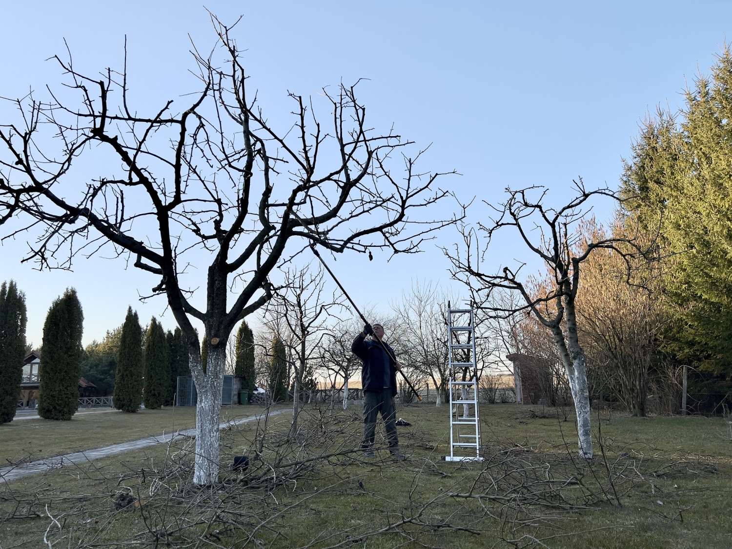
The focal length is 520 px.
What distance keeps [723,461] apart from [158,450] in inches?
354

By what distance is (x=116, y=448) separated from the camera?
10.1 metres

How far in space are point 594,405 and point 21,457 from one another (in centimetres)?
1790

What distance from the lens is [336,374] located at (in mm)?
10250

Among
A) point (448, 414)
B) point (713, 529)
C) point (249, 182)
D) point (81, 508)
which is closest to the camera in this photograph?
point (713, 529)

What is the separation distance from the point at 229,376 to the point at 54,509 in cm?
2681

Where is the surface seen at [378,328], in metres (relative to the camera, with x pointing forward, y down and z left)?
(7.60, 0.78, -0.19)

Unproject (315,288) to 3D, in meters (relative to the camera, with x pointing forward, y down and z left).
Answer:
(12.11, 0.33, 1.16)

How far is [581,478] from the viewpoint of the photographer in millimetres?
5582

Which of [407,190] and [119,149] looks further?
[407,190]

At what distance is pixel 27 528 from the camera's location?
429 cm

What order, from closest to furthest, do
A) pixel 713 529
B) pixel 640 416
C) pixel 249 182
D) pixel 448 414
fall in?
pixel 713 529 → pixel 249 182 → pixel 640 416 → pixel 448 414

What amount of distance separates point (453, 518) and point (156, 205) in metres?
3.95

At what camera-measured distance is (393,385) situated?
7938mm

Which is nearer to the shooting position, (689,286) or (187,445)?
(187,445)

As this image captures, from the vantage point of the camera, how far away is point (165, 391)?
30.0 metres

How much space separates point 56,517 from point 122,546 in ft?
4.28

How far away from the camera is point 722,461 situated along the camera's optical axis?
7.27 m

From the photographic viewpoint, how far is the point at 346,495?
5.12 metres

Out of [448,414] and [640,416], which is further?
[448,414]

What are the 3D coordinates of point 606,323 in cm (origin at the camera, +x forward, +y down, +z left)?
(1719, 162, -788)

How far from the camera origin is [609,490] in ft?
16.5

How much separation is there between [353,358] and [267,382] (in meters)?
15.9
